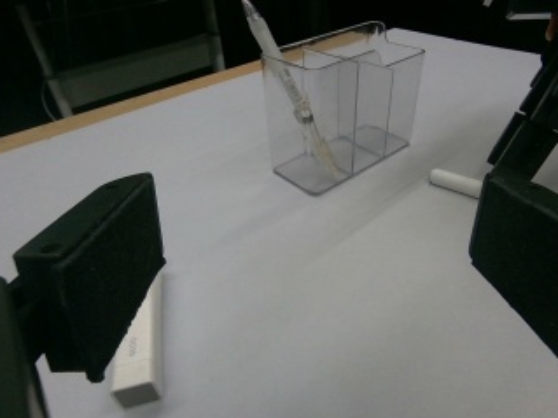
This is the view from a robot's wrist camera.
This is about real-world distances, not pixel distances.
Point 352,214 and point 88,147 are 29cm apart.
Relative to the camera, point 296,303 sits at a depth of 22cm.
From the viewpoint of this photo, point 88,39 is 183cm away.
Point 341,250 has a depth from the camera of 26cm.
